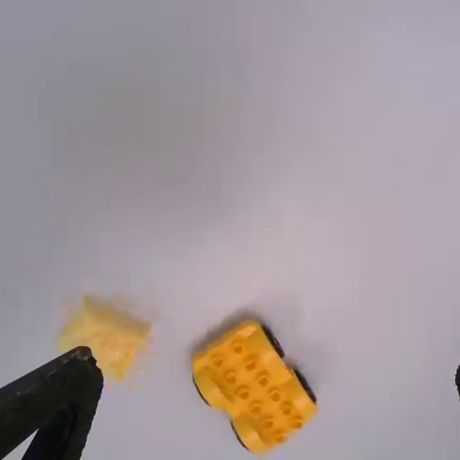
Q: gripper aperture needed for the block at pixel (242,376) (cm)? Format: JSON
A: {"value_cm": 5.3}
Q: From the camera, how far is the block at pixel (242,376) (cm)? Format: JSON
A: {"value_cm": 24.9}
